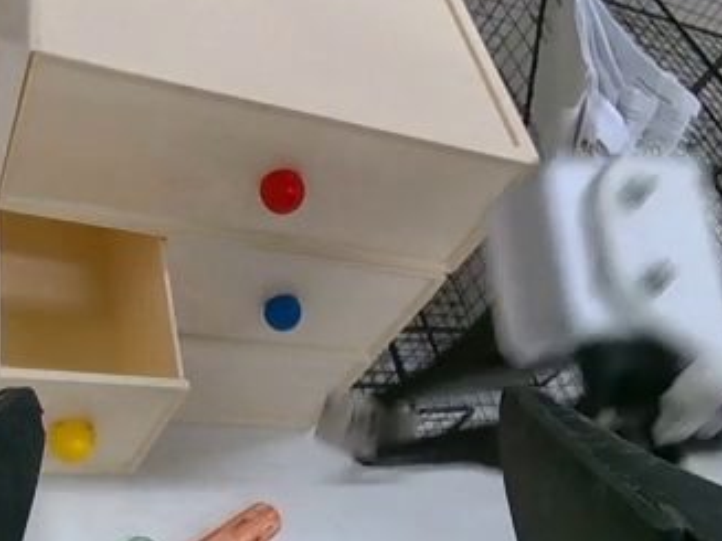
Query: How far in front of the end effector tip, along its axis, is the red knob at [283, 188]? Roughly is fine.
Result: 0.19 m
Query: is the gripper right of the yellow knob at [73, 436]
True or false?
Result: true
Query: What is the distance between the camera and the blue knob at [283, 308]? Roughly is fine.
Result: 0.43 m
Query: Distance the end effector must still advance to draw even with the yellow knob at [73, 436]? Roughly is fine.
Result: 0.10 m
